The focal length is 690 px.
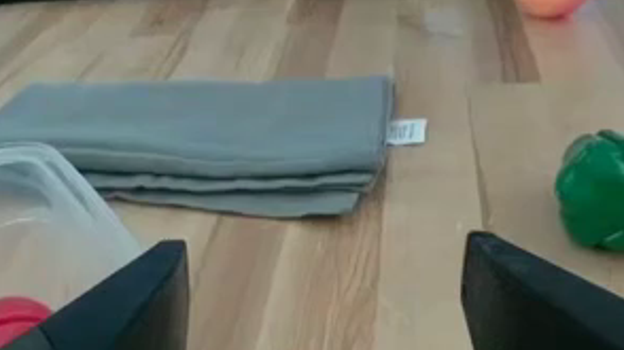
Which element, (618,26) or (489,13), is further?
(489,13)

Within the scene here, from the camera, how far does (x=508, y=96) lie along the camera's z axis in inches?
16.23

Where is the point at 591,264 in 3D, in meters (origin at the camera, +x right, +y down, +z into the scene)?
(0.112, 0.036, 0.290)

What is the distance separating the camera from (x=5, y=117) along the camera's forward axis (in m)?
0.41

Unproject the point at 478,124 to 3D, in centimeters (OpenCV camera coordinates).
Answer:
(9.2, -2.9, 39.0)

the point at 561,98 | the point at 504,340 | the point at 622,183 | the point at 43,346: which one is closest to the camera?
the point at 43,346

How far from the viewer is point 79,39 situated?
0.57m

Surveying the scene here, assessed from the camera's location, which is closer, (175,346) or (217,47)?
(175,346)

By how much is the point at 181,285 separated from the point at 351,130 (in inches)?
10.84

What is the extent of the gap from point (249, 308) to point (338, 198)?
2.96 inches

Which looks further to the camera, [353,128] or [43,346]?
[353,128]

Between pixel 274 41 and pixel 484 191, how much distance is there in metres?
0.24

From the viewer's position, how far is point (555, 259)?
0.965ft

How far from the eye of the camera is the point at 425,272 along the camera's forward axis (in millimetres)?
294

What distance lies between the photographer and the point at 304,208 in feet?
1.08

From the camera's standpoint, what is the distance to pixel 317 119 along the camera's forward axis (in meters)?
0.38

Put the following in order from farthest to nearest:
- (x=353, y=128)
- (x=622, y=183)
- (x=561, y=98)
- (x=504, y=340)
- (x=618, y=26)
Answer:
(x=618, y=26) → (x=561, y=98) → (x=353, y=128) → (x=622, y=183) → (x=504, y=340)

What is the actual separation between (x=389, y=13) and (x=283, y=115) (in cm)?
19.3

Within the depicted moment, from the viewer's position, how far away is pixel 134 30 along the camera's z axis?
1.875ft

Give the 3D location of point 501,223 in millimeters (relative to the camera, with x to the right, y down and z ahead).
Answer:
(84, 22, 317)

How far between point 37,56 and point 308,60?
233 mm

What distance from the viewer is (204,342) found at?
0.27 meters
